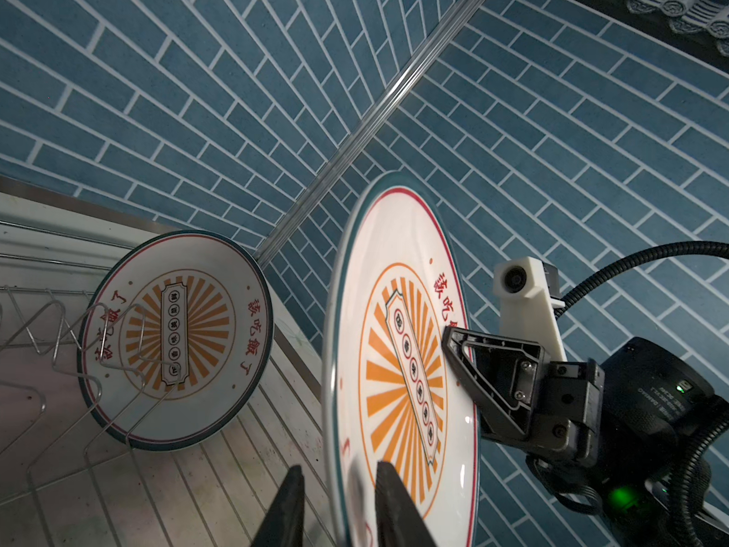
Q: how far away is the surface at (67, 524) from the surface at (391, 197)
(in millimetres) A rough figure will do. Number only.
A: 294
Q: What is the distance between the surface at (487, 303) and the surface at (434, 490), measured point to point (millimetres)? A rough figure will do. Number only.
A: 540
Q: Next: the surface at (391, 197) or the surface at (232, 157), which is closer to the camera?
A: surface at (391, 197)
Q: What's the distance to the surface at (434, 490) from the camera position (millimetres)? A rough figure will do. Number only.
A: 159
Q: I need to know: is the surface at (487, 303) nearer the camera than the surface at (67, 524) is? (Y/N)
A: N.
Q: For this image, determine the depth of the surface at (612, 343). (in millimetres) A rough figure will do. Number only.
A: 575
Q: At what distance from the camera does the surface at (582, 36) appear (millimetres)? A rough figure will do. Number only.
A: 674
